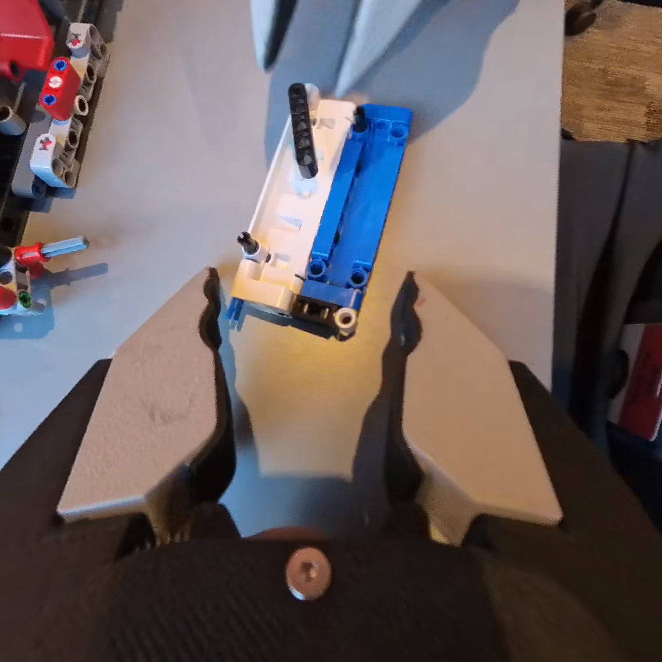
### What depth would a depth sensor at the camera report for the white-and-blue brick panel assembly @ (315, 217) in centimeters? Return JSON.
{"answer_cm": 14.7}

### Camera distance of the surface at (349, 365) in centimeters? Return JSON.
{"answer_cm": 14.8}

### Distance between the surface at (288, 466) and the white-and-blue brick panel assembly @ (315, 217) please
I need it in centimeters. Return JSON.
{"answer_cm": 9.4}

